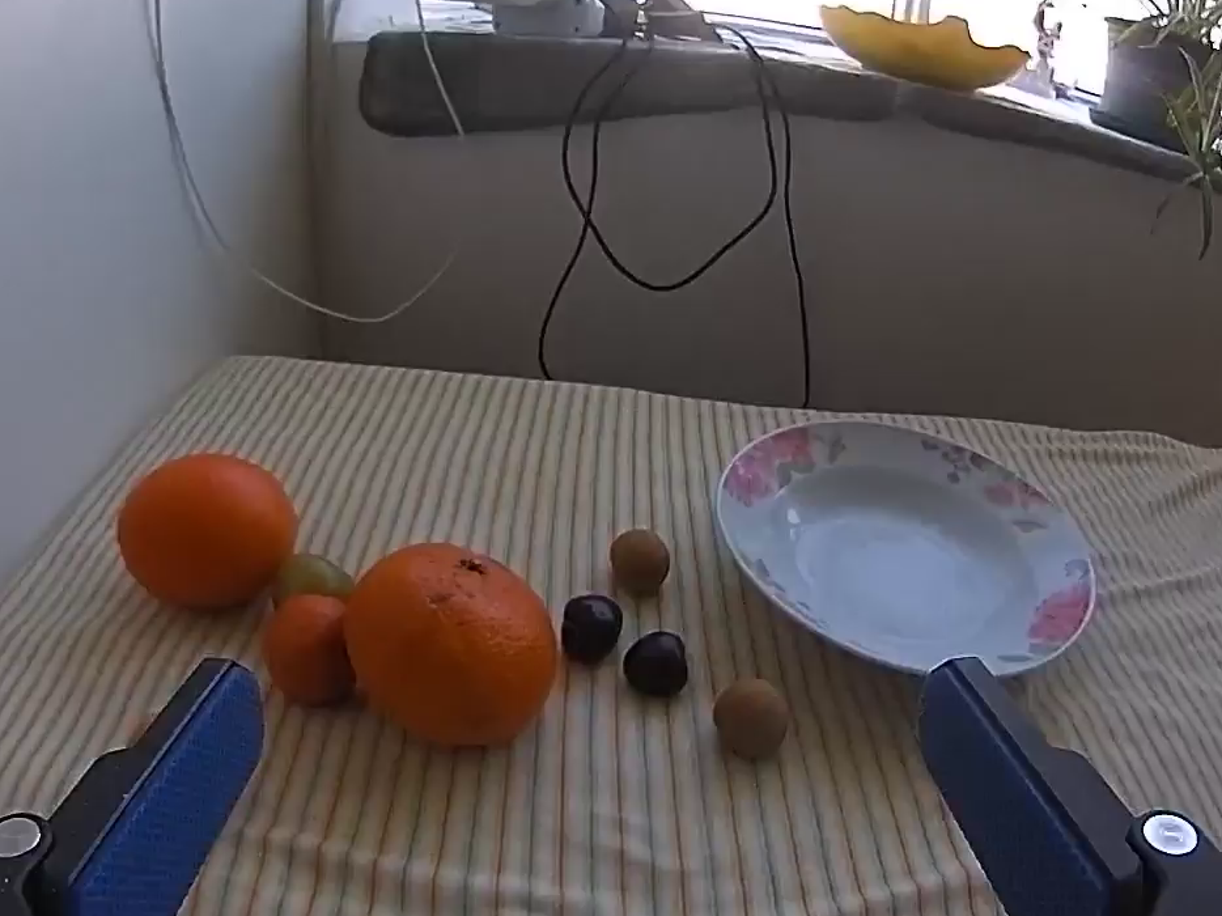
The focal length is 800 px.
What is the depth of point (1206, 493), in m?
0.41
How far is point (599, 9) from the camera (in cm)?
57.8
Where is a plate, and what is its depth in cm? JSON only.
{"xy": [916, 554], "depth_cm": 34.9}
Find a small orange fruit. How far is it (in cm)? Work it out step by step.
Pixel: (450, 641)
Endpoints: (356, 586), (543, 703)
Span in the image = √((543 - 356)² + (703 - 586)²) = 221 px
Actual span ≈ 6.9 cm
Distance from the camera = focal length × actual span / span in the image = 800 × 6.9 / 221 = 25.0 cm
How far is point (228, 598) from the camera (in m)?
0.29
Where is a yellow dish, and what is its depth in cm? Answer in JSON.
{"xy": [916, 51], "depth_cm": 53.5}
